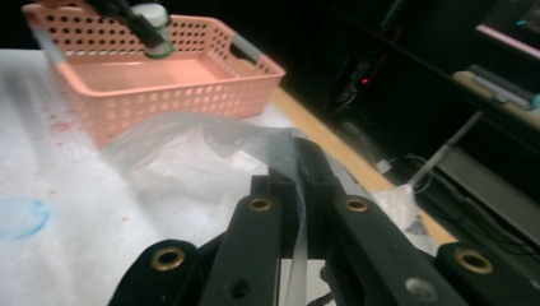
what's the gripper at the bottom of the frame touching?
A thin, see-through plastic bag.

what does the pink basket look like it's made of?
It looks like plastic.

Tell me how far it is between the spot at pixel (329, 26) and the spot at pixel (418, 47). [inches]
28.2 inches

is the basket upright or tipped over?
It's sitting upright.

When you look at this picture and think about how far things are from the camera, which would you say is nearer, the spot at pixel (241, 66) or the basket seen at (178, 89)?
The basket seen at (178, 89)

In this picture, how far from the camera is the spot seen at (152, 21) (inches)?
13.0 inches

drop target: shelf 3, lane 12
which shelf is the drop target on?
The drop target is on shelf 3.

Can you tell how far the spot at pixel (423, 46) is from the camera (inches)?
67.4 inches

